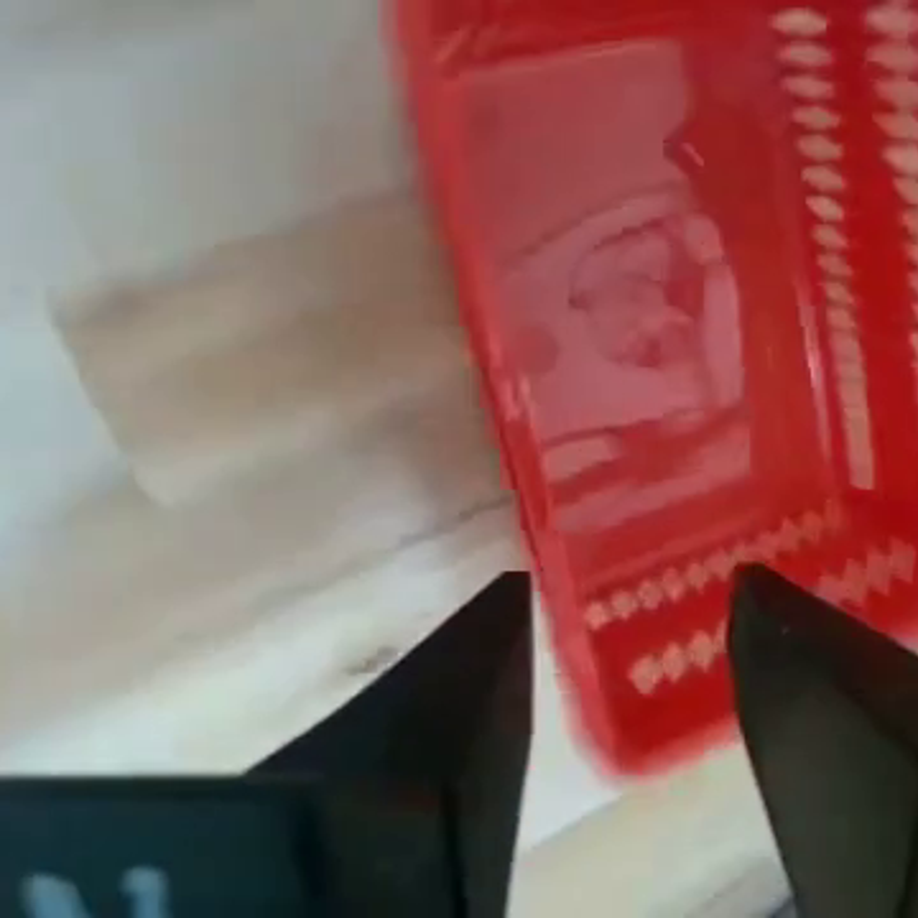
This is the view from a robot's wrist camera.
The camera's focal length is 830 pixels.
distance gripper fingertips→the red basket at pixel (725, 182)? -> 134 millimetres
